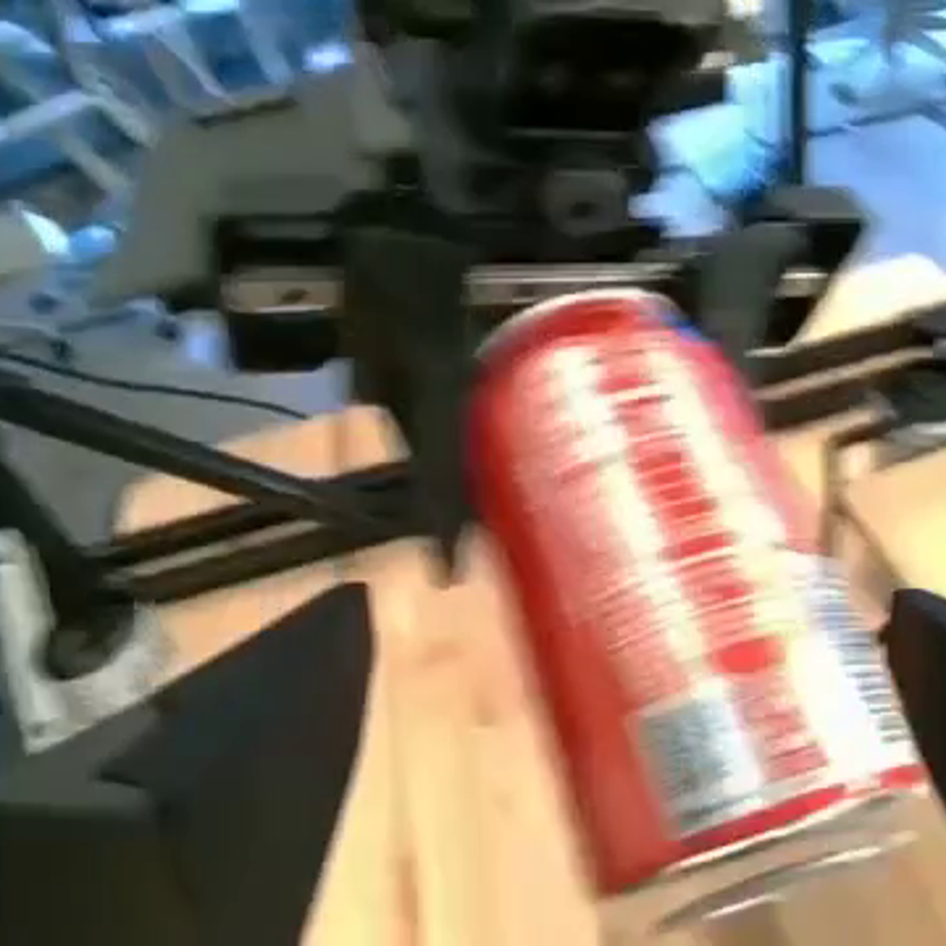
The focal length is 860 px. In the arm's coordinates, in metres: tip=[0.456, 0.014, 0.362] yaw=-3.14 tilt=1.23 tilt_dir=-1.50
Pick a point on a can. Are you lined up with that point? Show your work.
Can: at (674, 618)
Where the gripper would land if lowered vertically: (684, 783)
Offset right in the image ≈ 0.001 m
Offset up in the image ≈ 0.026 m
Image right, in the arm's axes = (cos(yaw), sin(yaw)) = (cos(-3.14), sin(-3.14)) = (-1.000, -0.002)
Image up, in the arm's axes = (-sin(yaw), cos(yaw)) = (0.002, -1.000)
Move = offset right × image right + offset up × image up = 0.001 × (-1.000, -0.002) + 0.026 × (0.002, -1.000) = (-0.001, -0.026) m
Goal = tip + move = (0.456, 0.014) + (-0.001, -0.026) = (0.455, -0.012) m
Length of the move = √((-0.001)² + (-0.026)²) = 0.026 m
Lined up (within 0.02 m)? 0.026 ≥ 0.02, so no
